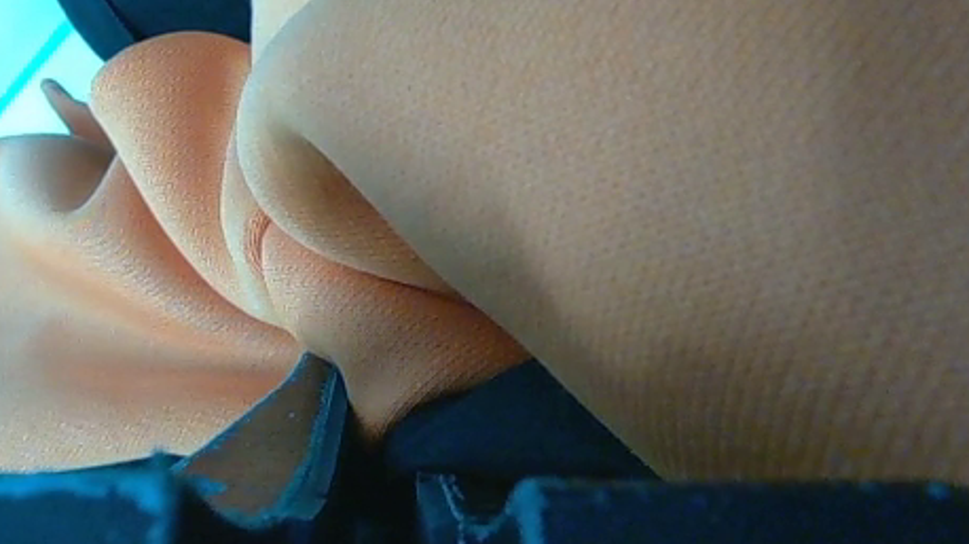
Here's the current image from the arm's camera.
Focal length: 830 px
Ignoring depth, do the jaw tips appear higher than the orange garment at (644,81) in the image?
No
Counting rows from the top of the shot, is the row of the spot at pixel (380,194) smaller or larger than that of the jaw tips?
Smaller
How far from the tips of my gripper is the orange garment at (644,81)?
About 8.1 centimetres
